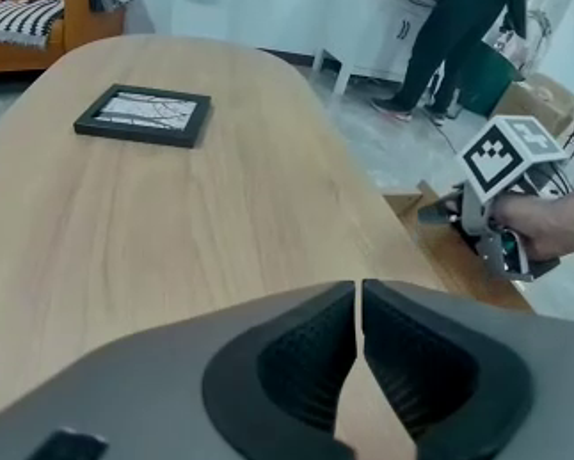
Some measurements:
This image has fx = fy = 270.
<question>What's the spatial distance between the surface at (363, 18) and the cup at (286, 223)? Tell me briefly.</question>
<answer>I can't spot any cup.</answer>
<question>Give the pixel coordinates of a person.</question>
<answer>(461, 2)</answer>
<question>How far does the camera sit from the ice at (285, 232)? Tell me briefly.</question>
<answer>I don't see the ice anywhere in the frame.</answer>
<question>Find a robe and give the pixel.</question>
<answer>I'd need a view that shows the robe, and this one doesn't.</answer>
